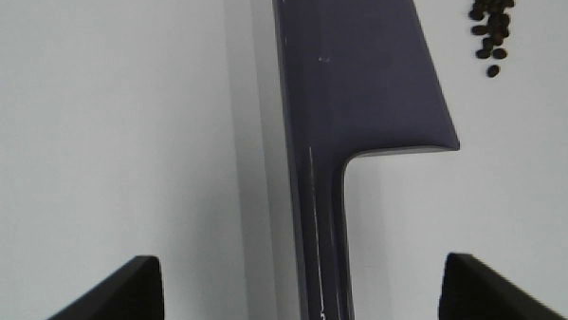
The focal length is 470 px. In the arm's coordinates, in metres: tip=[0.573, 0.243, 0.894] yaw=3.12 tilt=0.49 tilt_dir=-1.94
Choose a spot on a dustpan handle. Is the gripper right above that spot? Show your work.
Dustpan handle: pixel (327, 272)
Where the gripper would land: (247, 243)
Offset right in the picture: about 0.048 m
Offset up in the picture: about -0.018 m
Picture right, in the arm's axes = (cos(yaw), sin(yaw)) = (cos(3.12), sin(3.12)) = (-1.000, 0.022)
Picture up, in the arm's axes = (-sin(yaw), cos(yaw)) = (-0.022, -1.000)
Move = offset right * picture right + offset up * picture up = 0.048 * (-1.000, 0.022) + (-0.018) * (-0.022, -1.000) = (-0.048, 0.019) m
New position = tip + move = (0.573, 0.243) + (-0.048, 0.019) = (0.525, 0.262) m
Distance to move = sqrt((-0.048)^2 + 0.019^2) = 0.052 m
Lined up (within 0.02 m)? 0.052 >= 0.02, so no
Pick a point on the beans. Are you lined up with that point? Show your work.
Beans: pixel (490, 7)
Where the gripper would land: (247, 243)
Offset right in the picture: about 0.169 m
Offset up in the picture: about 0.166 m
Picture right, in the arm's axes = (cos(yaw), sin(yaw)) = (cos(3.12), sin(3.12)) = (-1.000, 0.022)
Picture up, in the arm's axes = (-sin(yaw), cos(yaw)) = (-0.022, -1.000)
Move = offset right * picture right + offset up * picture up = 0.169 * (-1.000, 0.022) + 0.166 * (-0.022, -1.000) = (-0.173, -0.162) m
New position = tip + move = (0.573, 0.243) + (-0.173, -0.162) = (0.400, 0.081) m
Distance to move = sqrt((-0.173)^2 + (-0.162)^2) = 0.237 m
Lined up (within 0.02 m)? 0.237 >= 0.02, so no
